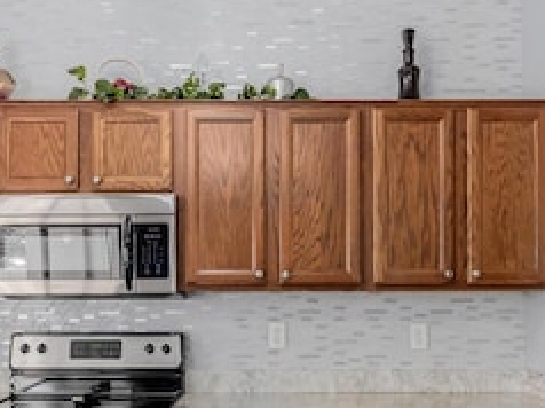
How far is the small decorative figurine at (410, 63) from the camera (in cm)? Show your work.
Edges: (409, 27), (409, 99)
True span ~ 31.4 cm
Span in the image = 99 - 27 = 72 px
Focal length ~ 710 px
Depth = focal length * true span / span in the image = 710 * 31.4 / 72 = 309.6 cm
